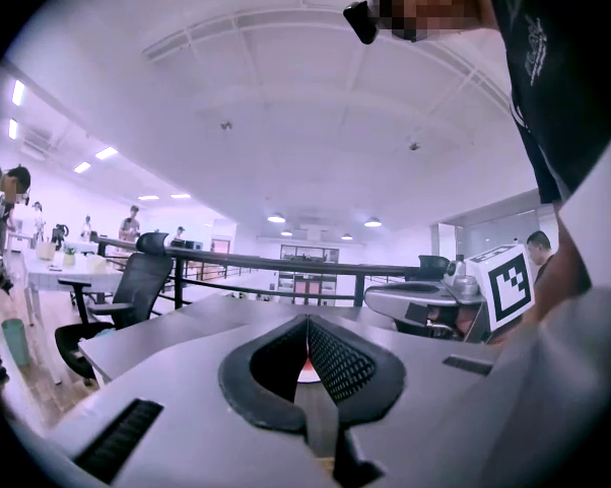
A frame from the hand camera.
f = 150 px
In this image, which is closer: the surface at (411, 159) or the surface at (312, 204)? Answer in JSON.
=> {"estimate": "surface at (411, 159)"}
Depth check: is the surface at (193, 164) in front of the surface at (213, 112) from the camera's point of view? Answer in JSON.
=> {"estimate": false}
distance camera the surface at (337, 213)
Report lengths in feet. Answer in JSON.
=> {"estimate_ft": 19.4}
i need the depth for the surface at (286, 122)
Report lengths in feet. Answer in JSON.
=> {"estimate_ft": 8.2}
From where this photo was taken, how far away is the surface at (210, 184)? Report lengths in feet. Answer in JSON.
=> {"estimate_ft": 10.7}
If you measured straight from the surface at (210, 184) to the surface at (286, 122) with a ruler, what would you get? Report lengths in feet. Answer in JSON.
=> {"estimate_ft": 7.5}
